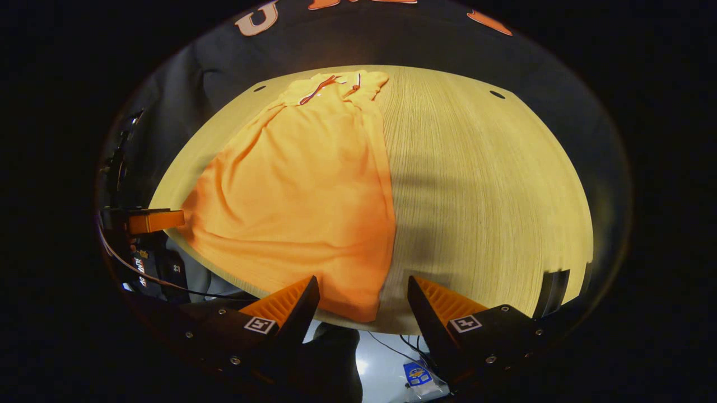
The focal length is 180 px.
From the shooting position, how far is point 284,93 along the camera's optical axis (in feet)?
1.085

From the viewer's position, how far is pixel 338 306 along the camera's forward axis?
13.0 centimetres

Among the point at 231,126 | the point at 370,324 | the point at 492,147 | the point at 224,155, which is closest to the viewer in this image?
the point at 370,324

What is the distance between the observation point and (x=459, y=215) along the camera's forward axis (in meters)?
0.159

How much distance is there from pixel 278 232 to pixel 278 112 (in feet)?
0.900

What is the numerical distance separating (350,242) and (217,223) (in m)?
0.170

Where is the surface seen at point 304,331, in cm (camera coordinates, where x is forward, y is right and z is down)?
(9.4, -3.9, 9.9)

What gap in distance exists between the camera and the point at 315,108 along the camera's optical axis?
27.3cm

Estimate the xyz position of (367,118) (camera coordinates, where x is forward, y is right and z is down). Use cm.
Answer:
(23.7, 1.1, -14.6)

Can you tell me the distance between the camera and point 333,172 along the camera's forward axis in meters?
0.191

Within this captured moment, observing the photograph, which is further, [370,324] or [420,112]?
[420,112]

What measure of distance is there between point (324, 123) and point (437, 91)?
0.288m

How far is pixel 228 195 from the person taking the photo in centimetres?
19.0

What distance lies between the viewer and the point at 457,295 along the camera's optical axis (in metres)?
0.098

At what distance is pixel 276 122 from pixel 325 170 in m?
0.176

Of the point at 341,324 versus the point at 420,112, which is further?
the point at 420,112

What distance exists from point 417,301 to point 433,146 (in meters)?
0.198

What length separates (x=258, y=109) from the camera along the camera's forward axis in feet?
1.071

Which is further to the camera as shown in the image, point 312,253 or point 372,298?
point 312,253

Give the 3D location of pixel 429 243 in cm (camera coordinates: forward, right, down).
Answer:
(15.0, 6.3, 3.8)

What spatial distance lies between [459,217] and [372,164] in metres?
0.111

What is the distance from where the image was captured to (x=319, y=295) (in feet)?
0.435

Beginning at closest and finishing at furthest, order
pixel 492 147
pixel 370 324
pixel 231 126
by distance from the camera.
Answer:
pixel 370 324
pixel 492 147
pixel 231 126
